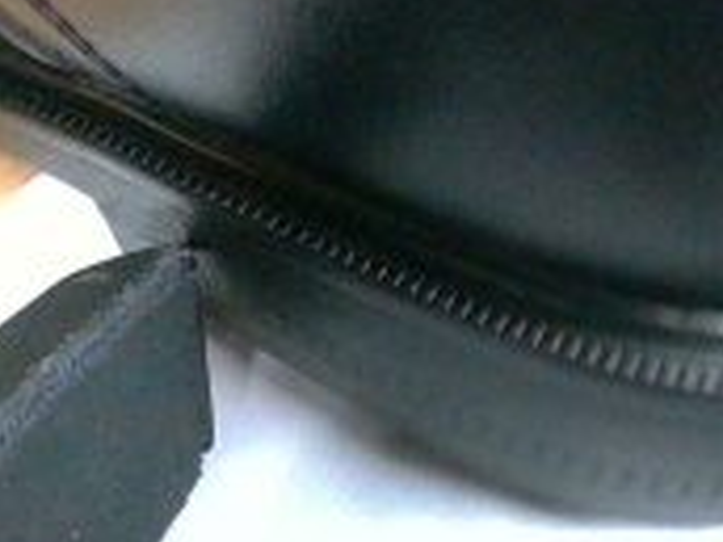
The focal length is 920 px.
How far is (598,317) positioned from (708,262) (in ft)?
0.036

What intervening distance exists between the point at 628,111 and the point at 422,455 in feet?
0.196

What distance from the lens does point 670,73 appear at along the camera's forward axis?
0.199ft

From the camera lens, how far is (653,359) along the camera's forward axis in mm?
76

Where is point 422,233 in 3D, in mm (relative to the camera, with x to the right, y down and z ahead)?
(6, -3, 84)

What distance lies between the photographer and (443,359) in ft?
0.279

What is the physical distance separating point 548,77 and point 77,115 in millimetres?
53

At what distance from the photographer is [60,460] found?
7.3cm

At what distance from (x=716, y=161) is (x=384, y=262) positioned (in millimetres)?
32

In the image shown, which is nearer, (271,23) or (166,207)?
(271,23)

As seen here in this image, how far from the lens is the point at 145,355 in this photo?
0.269 feet

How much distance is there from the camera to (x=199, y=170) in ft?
0.300

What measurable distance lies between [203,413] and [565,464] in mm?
36

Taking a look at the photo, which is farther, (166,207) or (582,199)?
(166,207)

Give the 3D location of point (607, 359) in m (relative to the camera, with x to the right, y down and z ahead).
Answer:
(0.021, 0.008, 0.077)

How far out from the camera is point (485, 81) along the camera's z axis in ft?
0.221

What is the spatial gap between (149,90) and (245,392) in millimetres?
35

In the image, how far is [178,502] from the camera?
0.091 m

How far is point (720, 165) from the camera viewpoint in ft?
0.215

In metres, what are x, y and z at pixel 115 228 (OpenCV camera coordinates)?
(-0.026, -0.005, 0.107)

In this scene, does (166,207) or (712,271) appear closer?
(712,271)
